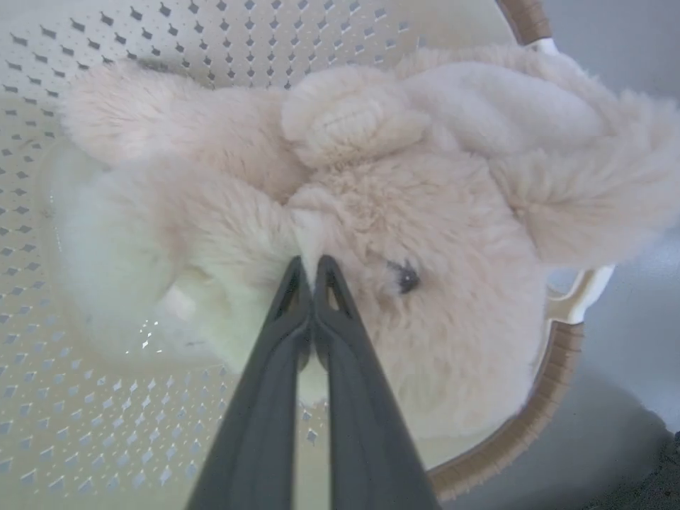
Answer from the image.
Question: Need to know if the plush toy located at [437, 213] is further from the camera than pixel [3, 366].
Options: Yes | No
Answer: No

